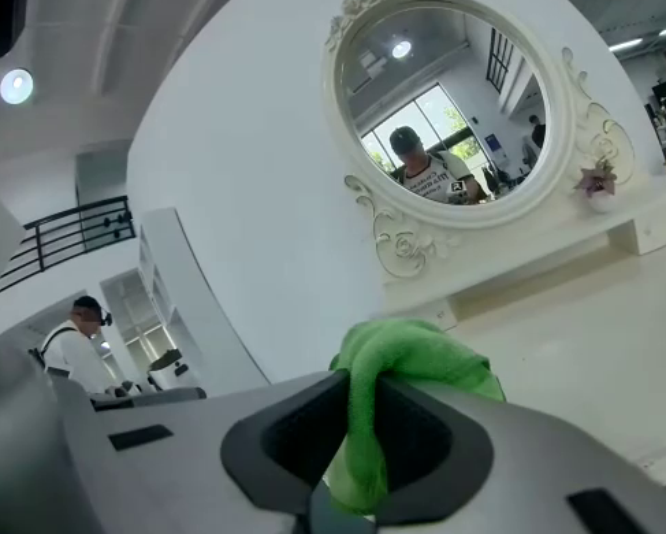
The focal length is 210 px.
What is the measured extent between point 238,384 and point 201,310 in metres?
0.511

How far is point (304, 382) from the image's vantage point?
3.37 inches

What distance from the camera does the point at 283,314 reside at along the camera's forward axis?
2.984ft

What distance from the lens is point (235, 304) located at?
115.4 cm

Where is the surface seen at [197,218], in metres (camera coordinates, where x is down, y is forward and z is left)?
(-0.280, 1.122, 0.801)

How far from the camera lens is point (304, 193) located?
64.9 cm

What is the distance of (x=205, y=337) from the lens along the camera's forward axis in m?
1.172

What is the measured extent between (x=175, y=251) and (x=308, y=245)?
1093mm

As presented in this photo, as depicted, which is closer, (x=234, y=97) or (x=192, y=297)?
(x=234, y=97)

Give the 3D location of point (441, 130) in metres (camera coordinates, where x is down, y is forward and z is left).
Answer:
(-0.327, 0.394, -0.246)

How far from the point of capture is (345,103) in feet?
1.503

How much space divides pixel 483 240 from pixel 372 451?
1.485 ft

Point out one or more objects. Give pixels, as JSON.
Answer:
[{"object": "oval mirror", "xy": [454, 118]}]

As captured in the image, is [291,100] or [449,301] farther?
[291,100]

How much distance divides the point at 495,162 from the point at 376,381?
0.513m

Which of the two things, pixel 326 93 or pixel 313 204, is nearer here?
pixel 326 93

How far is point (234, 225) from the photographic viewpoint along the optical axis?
0.916 meters

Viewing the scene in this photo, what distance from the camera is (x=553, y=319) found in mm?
204
